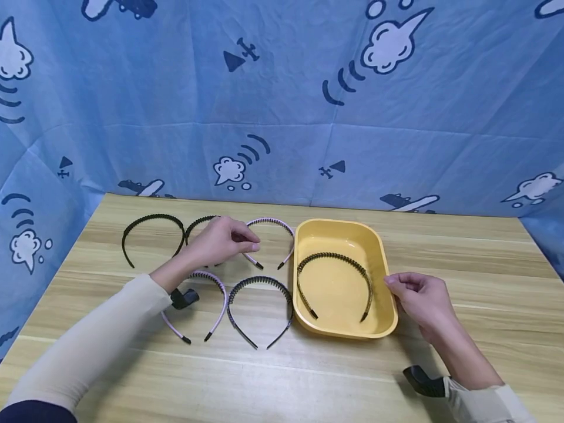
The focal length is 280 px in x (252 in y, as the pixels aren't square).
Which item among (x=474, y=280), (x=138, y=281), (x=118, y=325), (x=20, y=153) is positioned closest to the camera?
(x=118, y=325)

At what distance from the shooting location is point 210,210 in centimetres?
67.5

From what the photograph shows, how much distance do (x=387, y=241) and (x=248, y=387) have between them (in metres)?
0.426

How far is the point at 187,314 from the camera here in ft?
1.633

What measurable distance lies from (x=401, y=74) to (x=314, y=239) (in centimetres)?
34.9

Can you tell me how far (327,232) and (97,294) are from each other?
18.98 inches

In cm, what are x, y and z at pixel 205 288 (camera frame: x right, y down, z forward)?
(-15.2, 16.8, 53.7)

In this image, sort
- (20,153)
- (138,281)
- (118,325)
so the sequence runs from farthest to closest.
(20,153), (138,281), (118,325)

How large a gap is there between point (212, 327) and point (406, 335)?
1.102 feet

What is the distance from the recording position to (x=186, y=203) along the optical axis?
68.2 centimetres

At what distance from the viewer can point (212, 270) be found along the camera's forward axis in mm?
568

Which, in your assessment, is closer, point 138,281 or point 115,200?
point 138,281

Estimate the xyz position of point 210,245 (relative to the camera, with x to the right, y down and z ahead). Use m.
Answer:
(-0.111, 0.059, 0.422)

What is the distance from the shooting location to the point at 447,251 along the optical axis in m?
0.658

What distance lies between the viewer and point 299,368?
0.469m

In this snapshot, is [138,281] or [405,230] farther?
[405,230]

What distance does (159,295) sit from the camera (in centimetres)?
36.5

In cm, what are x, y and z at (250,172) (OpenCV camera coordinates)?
(-7.3, -9.7, 63.0)

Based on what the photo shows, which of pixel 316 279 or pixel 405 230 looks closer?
pixel 316 279

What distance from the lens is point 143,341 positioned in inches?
17.86

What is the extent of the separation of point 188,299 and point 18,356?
0.316m

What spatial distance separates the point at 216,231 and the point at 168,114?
0.282 meters

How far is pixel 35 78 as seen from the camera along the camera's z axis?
433 millimetres
